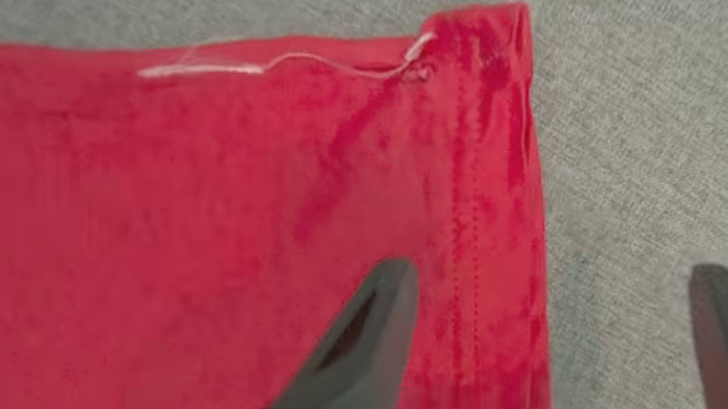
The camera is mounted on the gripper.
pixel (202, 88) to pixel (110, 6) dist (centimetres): 3.0
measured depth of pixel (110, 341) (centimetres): 17.3
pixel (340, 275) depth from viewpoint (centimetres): 16.6
